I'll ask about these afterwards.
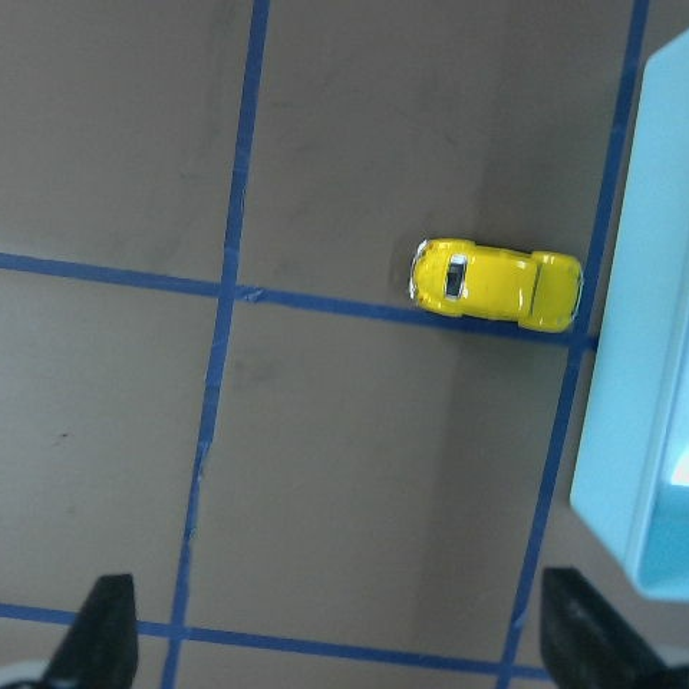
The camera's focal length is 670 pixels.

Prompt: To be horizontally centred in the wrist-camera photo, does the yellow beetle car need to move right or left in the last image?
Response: left

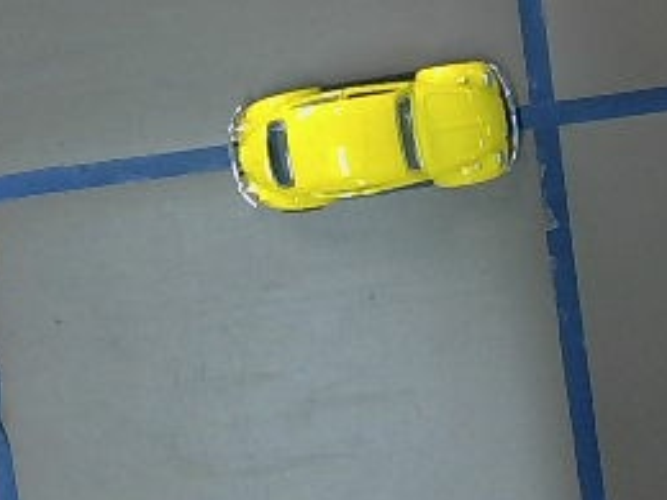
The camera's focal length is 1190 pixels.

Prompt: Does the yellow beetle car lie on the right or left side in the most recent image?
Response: right

